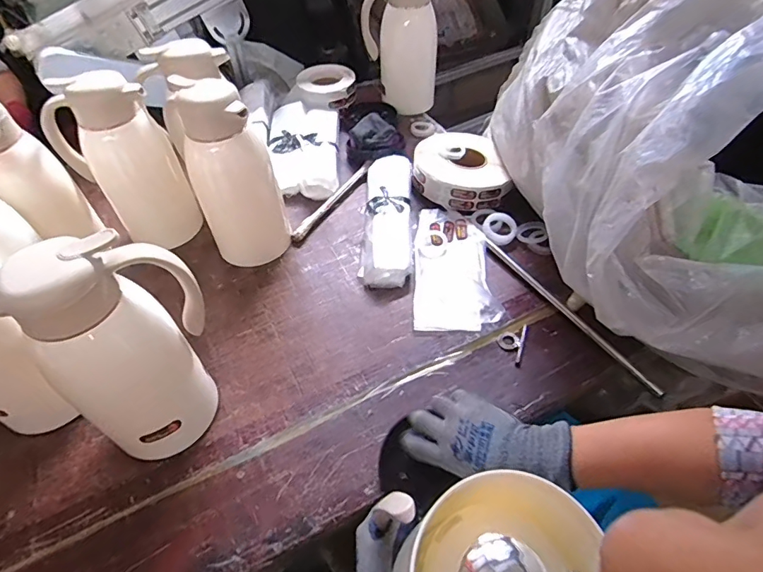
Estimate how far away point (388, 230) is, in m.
0.848
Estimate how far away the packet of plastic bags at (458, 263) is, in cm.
79.4
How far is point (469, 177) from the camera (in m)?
0.888
